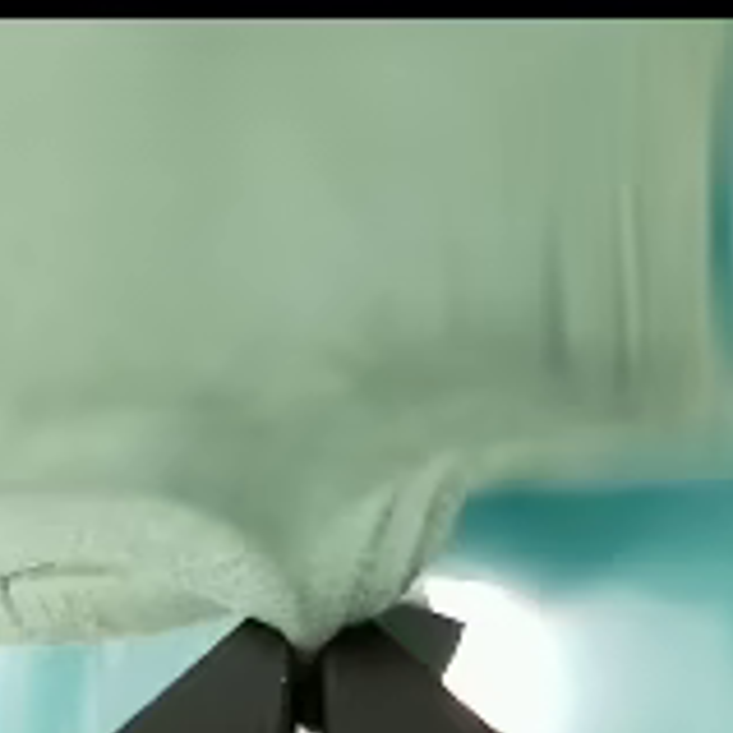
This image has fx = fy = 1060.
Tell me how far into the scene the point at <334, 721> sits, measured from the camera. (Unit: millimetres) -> 122 mm
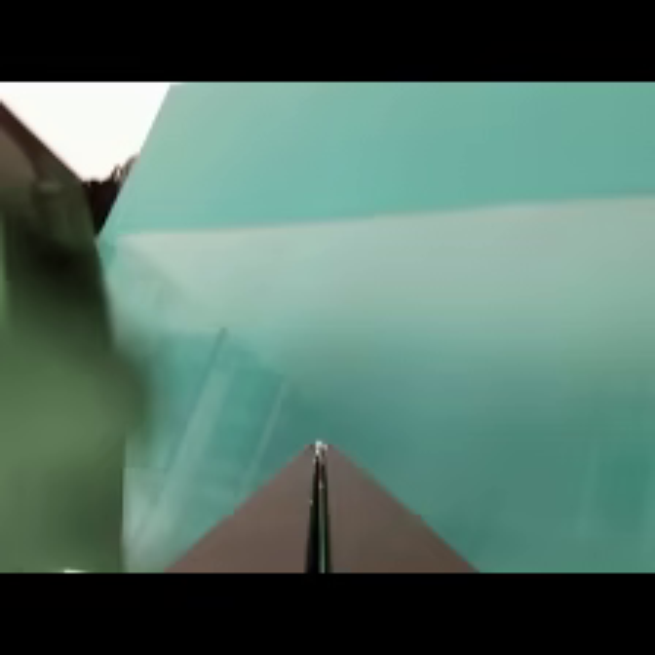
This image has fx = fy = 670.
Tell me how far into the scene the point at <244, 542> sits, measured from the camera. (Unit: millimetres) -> 114 mm
